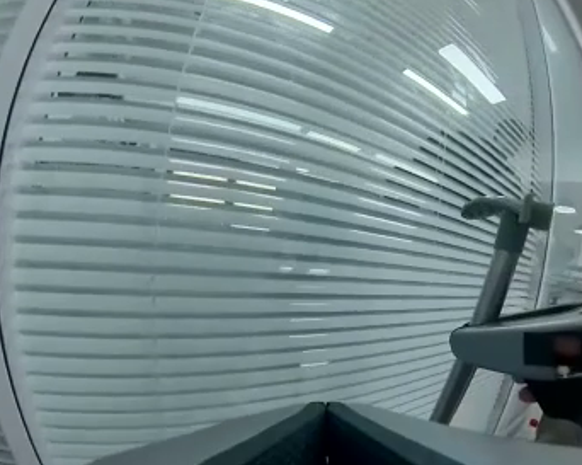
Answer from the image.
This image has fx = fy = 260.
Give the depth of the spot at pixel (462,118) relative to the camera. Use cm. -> 38.9
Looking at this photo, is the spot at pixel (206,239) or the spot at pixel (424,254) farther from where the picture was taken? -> spot at pixel (424,254)
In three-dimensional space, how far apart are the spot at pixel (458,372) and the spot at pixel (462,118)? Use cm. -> 43.9
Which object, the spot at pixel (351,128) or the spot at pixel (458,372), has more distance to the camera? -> spot at pixel (351,128)
